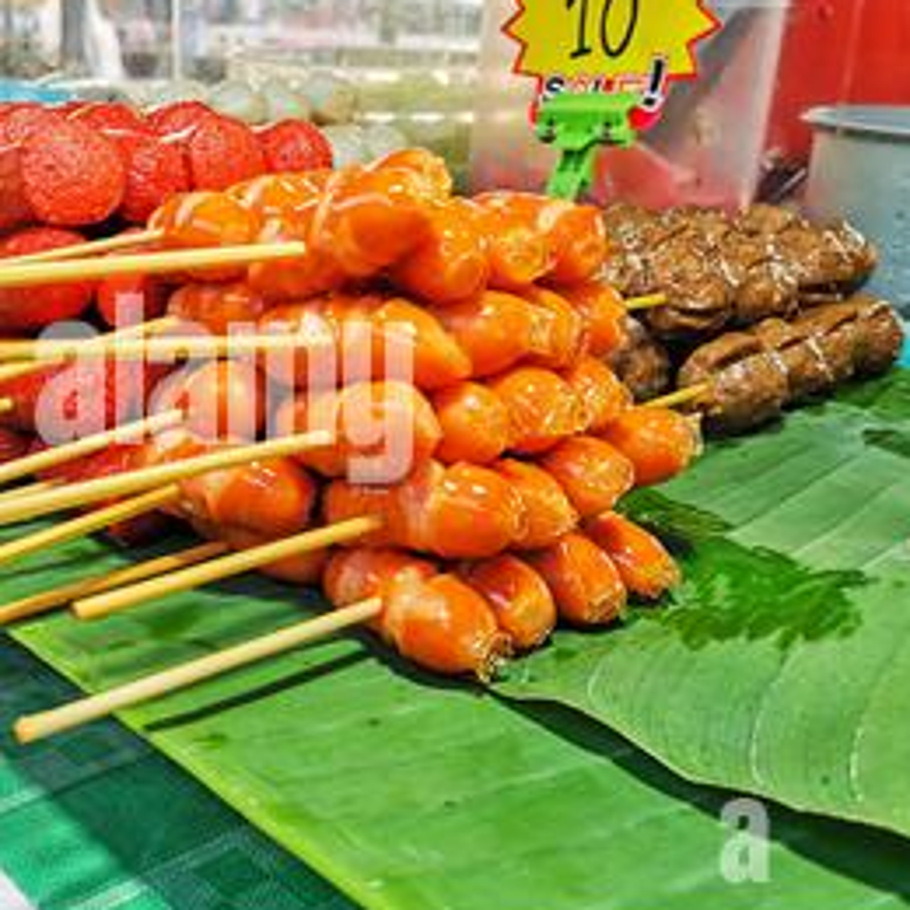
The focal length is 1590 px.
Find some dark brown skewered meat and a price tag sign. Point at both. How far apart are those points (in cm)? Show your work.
Dark brown skewered meat: pixel (729, 267), depth ≈ 57.5 cm
Price tag sign: pixel (614, 8), depth ≈ 56.8 cm
Gap across the image ≈ 10.1 cm
Depth gap = 57.5 − 56.8 = 0.7 cm
Straight-line distance = √(gap across the image² + depth gap²) = √(10.1² + 0.7²) = 10.1 cm
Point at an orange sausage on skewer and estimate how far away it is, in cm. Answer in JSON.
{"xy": [421, 610], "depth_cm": 38.2}
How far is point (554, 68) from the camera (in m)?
0.59
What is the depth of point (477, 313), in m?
0.39
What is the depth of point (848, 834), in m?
0.34
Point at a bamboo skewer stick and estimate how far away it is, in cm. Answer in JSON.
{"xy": [127, 481], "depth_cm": 36.6}
